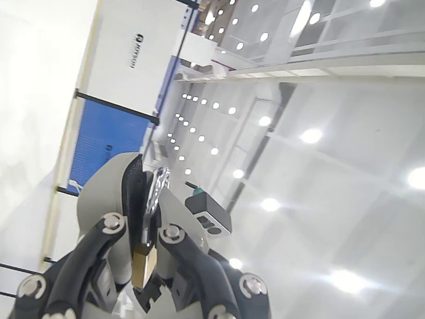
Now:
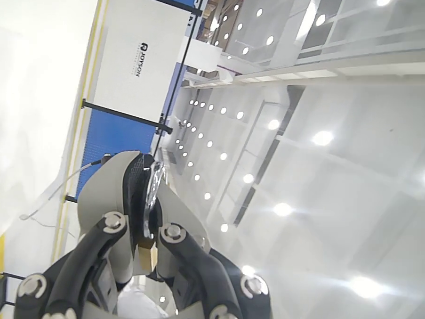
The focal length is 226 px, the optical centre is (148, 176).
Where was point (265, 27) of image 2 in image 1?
[260, 23]
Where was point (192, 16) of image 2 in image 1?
[188, 9]
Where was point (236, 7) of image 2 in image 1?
[232, 1]
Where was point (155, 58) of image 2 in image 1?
[150, 50]
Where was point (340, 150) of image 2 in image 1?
[328, 148]
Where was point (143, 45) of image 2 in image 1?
[138, 37]
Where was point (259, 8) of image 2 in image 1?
[254, 4]
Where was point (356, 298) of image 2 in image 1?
[338, 291]
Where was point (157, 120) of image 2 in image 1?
[150, 113]
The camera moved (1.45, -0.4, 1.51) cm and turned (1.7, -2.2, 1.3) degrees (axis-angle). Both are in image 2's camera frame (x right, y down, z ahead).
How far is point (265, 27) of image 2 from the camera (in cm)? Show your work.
Same point in image 1: (260, 23)
Lens distortion: too large to triangulate
Estimated depth ≈ 492.8 cm
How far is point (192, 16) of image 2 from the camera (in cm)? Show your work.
Same point in image 1: (188, 9)
Lens distortion: too large to triangulate
Estimated depth ≈ 272.7 cm
